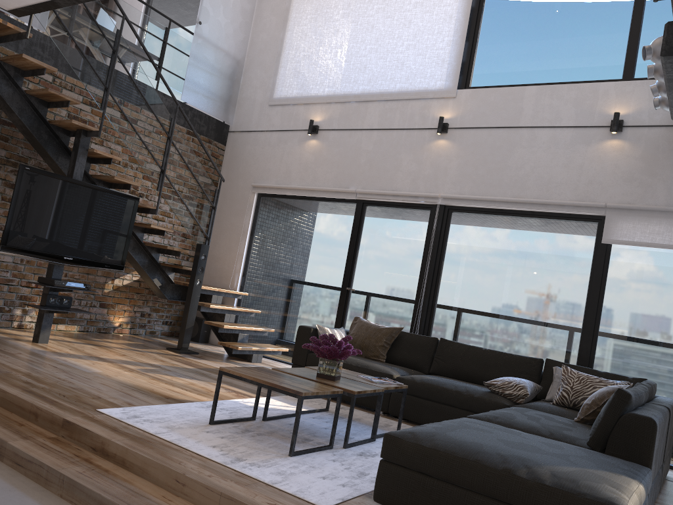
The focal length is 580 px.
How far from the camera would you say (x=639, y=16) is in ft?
17.7

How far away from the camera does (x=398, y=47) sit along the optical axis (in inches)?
264

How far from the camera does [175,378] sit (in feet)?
15.8

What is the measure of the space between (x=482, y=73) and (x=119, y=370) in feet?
15.1

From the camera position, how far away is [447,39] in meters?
6.38

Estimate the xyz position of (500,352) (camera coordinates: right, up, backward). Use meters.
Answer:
(1.45, -0.80, -5.14)

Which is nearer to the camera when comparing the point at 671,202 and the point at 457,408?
the point at 457,408

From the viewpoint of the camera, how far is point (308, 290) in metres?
6.98

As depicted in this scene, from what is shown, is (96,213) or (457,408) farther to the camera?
(96,213)

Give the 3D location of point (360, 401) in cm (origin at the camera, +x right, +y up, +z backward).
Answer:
(20, -118, -493)

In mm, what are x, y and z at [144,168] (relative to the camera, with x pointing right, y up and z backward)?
(-1914, 933, -5822)

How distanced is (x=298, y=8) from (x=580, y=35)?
3.66m

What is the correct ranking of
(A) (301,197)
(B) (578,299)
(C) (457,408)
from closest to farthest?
(C) (457,408), (B) (578,299), (A) (301,197)

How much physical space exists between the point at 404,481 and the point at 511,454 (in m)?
0.47

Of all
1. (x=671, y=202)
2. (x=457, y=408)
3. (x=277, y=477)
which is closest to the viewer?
(x=277, y=477)

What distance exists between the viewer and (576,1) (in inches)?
226

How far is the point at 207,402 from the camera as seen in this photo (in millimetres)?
4109

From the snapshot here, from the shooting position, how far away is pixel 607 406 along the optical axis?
3061 millimetres

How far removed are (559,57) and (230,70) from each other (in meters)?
4.22

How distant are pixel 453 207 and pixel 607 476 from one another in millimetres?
3990

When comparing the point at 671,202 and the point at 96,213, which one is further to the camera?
the point at 96,213

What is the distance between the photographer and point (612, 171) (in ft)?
17.3

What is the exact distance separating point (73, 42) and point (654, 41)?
4498mm
